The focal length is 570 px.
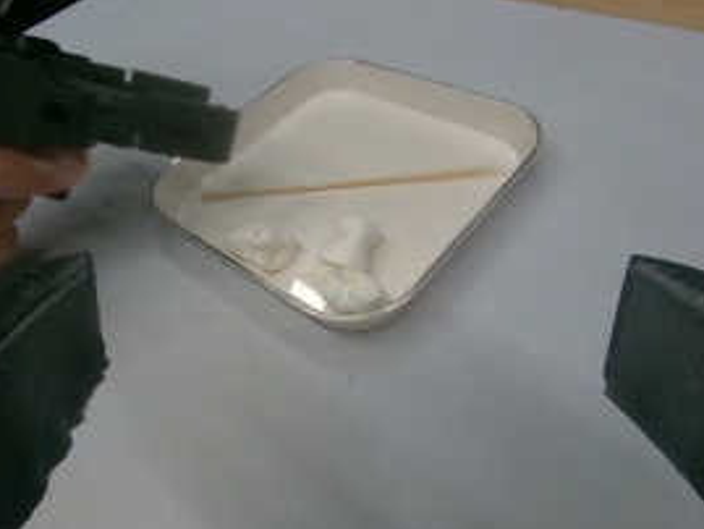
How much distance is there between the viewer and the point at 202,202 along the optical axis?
289 millimetres

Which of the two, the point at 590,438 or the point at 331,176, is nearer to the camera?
the point at 590,438

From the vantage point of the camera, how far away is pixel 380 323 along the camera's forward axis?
0.221 metres

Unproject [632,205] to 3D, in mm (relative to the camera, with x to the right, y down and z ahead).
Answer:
(118, -25, 254)

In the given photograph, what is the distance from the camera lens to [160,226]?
0.283 meters

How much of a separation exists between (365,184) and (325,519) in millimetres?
157

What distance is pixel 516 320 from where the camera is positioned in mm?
223

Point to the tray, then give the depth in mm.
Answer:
[529, 132], 271 mm

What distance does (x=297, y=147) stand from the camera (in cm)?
31.0

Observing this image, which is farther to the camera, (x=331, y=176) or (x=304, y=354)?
(x=331, y=176)

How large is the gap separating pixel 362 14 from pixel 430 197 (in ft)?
0.660

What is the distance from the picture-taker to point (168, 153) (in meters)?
0.235

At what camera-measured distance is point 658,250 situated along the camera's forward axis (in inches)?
9.36

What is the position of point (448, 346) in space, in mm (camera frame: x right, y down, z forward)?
(36, 31, 219)

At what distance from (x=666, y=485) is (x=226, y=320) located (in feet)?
0.535

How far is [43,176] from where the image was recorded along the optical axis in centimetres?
21.4

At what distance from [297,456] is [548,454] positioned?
0.268 feet

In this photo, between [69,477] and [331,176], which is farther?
[331,176]
